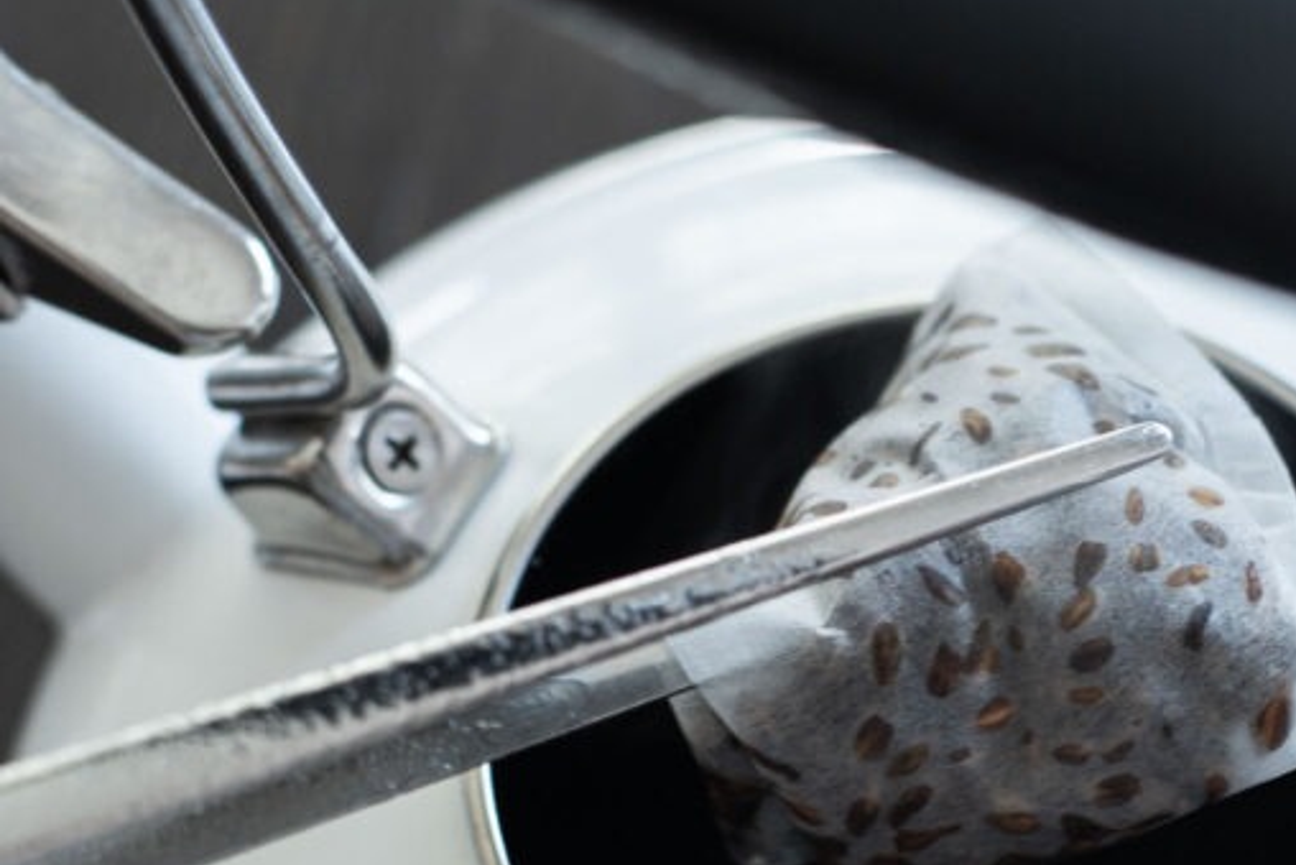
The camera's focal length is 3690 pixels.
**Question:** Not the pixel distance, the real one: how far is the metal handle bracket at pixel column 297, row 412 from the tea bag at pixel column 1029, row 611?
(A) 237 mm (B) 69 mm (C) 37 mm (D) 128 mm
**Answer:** B

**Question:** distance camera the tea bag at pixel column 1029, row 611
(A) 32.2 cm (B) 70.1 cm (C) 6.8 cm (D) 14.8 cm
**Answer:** A

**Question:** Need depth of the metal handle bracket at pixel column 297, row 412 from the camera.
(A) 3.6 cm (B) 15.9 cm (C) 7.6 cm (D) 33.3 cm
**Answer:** D

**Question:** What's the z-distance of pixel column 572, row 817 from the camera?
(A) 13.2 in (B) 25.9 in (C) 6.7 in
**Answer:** A

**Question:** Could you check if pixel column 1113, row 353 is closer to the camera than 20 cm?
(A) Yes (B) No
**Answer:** B

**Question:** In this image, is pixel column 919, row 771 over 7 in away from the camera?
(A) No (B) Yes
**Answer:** B

